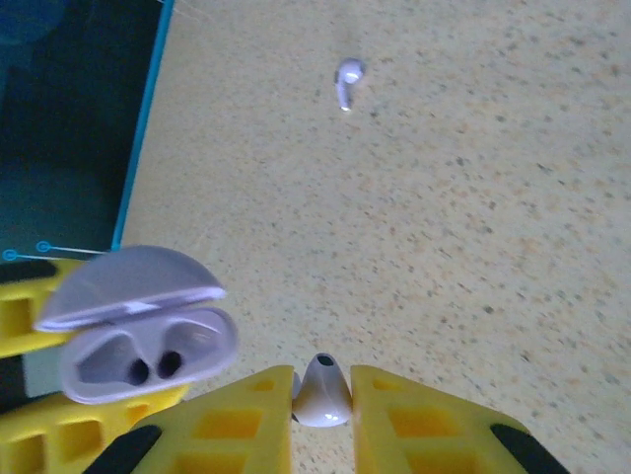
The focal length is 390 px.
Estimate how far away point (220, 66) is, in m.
0.42
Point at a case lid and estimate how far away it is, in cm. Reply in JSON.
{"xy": [136, 280], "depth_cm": 9.8}
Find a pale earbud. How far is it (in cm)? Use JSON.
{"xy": [322, 404], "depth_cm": 8.0}
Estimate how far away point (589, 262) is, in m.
0.15
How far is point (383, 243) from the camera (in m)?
0.23
